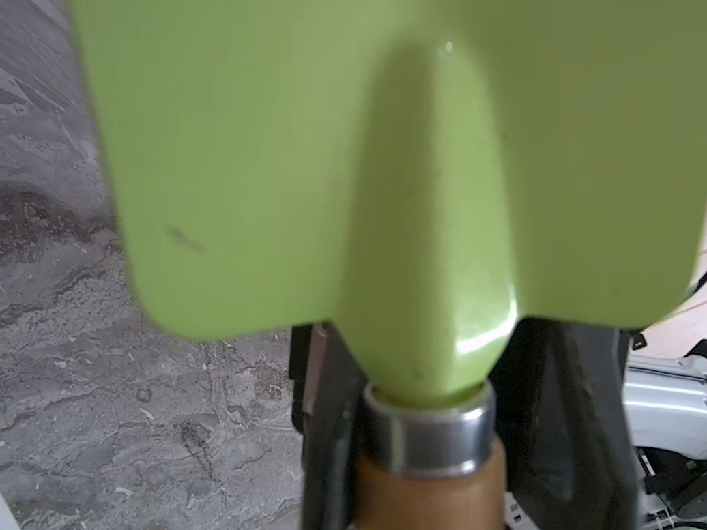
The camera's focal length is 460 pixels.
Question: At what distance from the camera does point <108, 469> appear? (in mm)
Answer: ~321 mm.

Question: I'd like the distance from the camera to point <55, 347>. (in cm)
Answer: ~32.3 cm.

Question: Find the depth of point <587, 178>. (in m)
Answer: ~0.050 m.

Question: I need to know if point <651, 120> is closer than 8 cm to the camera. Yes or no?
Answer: Yes.

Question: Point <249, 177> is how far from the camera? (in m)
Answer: ~0.054 m.

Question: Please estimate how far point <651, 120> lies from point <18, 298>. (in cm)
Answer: ~35.6 cm.

